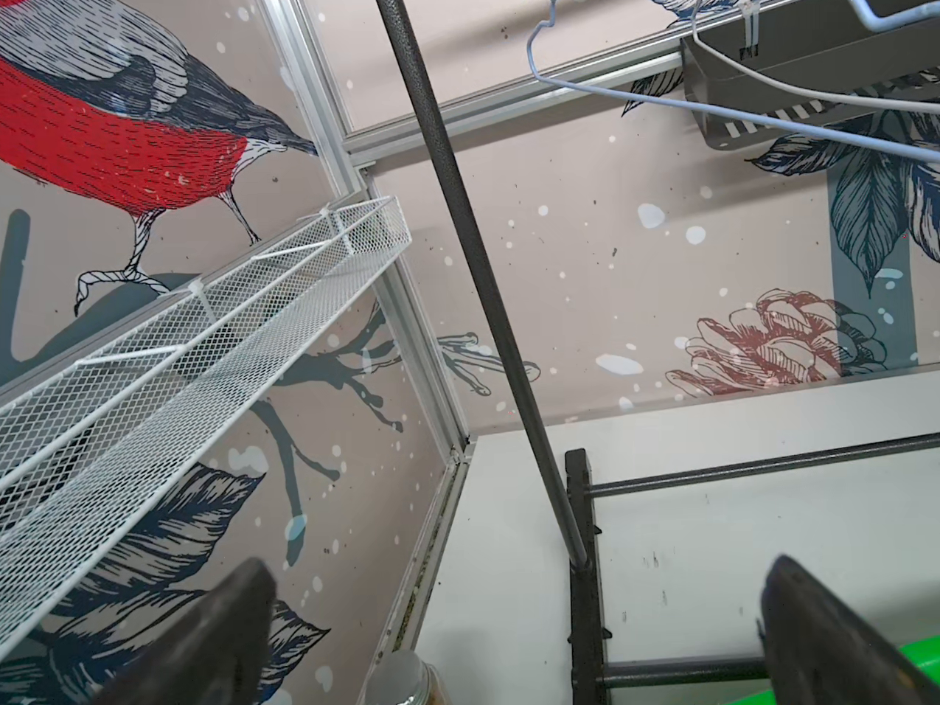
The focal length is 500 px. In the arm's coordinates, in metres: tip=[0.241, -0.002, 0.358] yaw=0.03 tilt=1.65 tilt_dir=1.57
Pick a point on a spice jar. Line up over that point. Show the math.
Spice jar: pixel (414, 700)
Spot straight below the gripper: below the image
Error right in the image ≈ -0.135 m
Error up in the image ≈ 0.143 m
Image right, in the arm's axes = (cos(yaw), sin(yaw)) = (cos(0.03), sin(0.03)) = (1.000, 0.030)
Image up, in the arm's axes = (-sin(yaw), cos(yaw)) = (-0.030, 1.000)
Move = error right × image right + error up × image up = -0.135 × (1.000, 0.030) + 0.143 × (-0.030, 1.000) = (-0.139, 0.139) m
Goal = tip + move = (0.241, -0.002) + (-0.139, 0.139) = (0.102, 0.137) m
Distance to move = √((-0.139)² + 0.139²) = 0.197 m
Lined up already (within 0.02 m)? 0.197 ≥ 0.02, so no
